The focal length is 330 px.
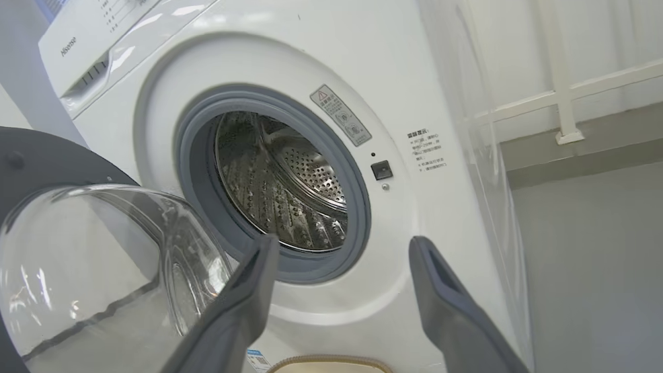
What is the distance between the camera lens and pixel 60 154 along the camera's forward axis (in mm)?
360

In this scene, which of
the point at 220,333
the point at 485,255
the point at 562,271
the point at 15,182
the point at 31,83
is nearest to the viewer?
the point at 220,333

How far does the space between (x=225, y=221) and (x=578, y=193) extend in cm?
92.8

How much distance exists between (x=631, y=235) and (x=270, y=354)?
2.688 ft

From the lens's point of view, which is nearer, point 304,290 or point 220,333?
point 220,333

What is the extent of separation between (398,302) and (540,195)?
0.73 metres

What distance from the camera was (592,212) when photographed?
0.84 m

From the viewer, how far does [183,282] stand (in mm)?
385

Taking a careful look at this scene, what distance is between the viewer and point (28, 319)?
259 millimetres

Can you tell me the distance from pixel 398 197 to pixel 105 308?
0.32 meters

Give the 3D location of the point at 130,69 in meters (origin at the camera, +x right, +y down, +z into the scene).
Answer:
(-0.262, -0.153, 0.437)

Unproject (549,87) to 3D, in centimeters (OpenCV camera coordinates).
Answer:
(64.2, -29.4, 99.0)

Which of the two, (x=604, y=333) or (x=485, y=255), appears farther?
(x=604, y=333)

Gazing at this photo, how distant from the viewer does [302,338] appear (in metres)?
0.62

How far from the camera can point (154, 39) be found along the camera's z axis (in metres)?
0.41

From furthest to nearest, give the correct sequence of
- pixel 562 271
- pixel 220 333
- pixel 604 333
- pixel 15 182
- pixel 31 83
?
pixel 31 83
pixel 562 271
pixel 604 333
pixel 15 182
pixel 220 333

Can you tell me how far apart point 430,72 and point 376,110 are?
0.06m

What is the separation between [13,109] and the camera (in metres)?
1.18

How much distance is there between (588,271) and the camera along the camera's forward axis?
0.69m

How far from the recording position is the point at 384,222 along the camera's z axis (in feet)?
1.42

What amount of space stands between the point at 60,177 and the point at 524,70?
1124 millimetres

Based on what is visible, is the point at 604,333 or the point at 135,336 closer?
the point at 135,336

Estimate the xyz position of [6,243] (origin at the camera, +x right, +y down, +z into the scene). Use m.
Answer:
(-0.270, 0.047, 0.270)
